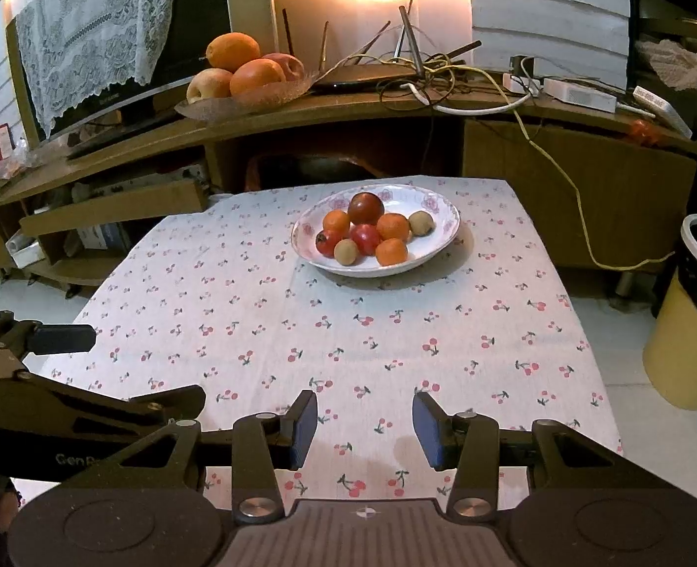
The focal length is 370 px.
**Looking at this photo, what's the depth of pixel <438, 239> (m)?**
0.382

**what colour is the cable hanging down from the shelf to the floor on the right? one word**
yellow

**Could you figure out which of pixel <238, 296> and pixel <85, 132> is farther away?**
pixel <85, 132>

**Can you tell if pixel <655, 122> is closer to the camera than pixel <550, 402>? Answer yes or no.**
No

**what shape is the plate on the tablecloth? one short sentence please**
The plate is round.

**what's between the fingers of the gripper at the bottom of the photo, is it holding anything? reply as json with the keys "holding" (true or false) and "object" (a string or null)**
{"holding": false, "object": null}

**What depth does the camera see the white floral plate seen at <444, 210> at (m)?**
0.399

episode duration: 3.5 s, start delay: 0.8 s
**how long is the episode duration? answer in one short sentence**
The episode duration is 3.5 s.

